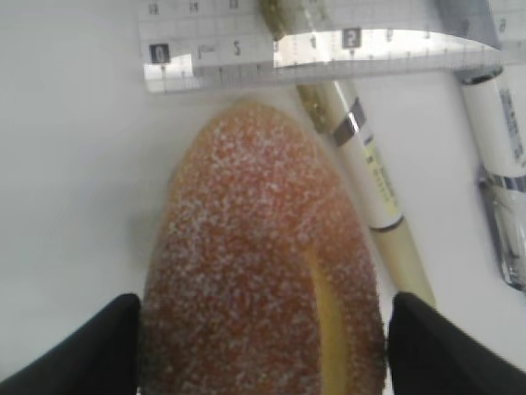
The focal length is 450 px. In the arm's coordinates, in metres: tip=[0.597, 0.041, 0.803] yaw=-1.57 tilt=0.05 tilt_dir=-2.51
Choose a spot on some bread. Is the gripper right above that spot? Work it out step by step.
Bread: at (262, 278)
Where the gripper would land: (266, 327)
Offset right in the image ~ -0.002 m
Offset up in the image ~ 0.027 m
Image right, in the arm's axes = (cos(yaw), sin(yaw)) = (cos(-1.57), sin(-1.57)) = (0.001, -1.000)
Image up, in the arm's axes = (-sin(yaw), cos(yaw)) = (1.000, 0.001)
Move = offset right * image right + offset up * image up = -0.002 * (0.001, -1.000) + 0.027 * (1.000, 0.001) = (0.027, 0.002) m
Target = tip + move = (0.597, 0.041) + (0.027, 0.002) = (0.624, 0.043) m
Distance to move = sqrt(0.027**2 + 0.002**2) = 0.027 m
Lined up (within 0.02 m)? 0.027 >= 0.02, so no
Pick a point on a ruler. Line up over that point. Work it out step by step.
Ruler: at (331, 51)
Where the gripper would land: (266, 327)
Offset right in the image ~ 0.017 m
Offset up in the image ~ 0.067 m
Image right, in the arm's axes = (cos(yaw), sin(yaw)) = (cos(-1.57), sin(-1.57)) = (0.001, -1.000)
Image up, in the arm's axes = (-sin(yaw), cos(yaw)) = (1.000, 0.001)
Move = offset right * image right + offset up * image up = 0.017 * (0.001, -1.000) + 0.067 * (1.000, 0.001) = (0.067, -0.017) m
Target = tip + move = (0.597, 0.041) + (0.067, -0.017) = (0.664, 0.024) m
Distance to move = sqrt(0.067**2 + (-0.017)**2) = 0.069 m
Lined up already (within 0.02 m)? 0.069 >= 0.02, so no
